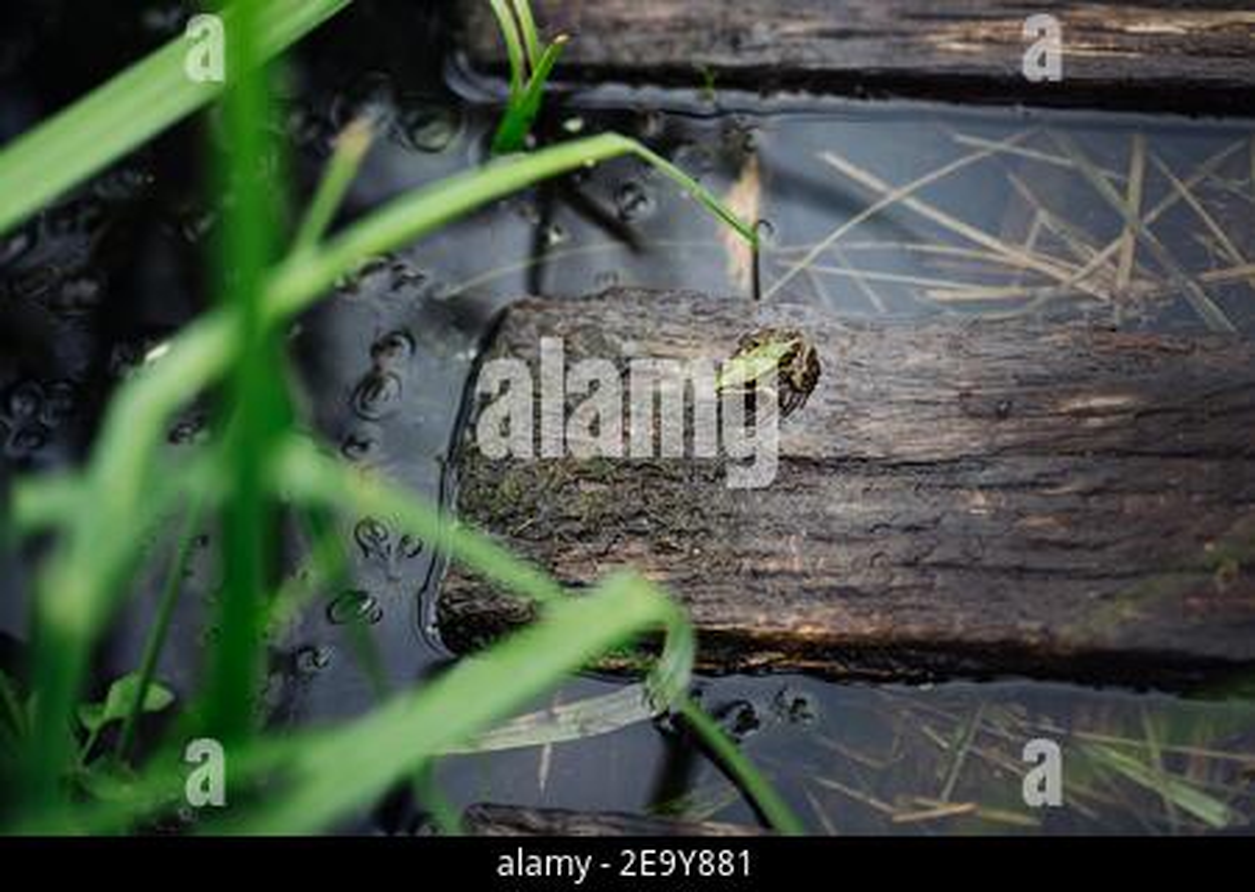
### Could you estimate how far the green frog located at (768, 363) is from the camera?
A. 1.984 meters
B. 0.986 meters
B. 0.986 meters

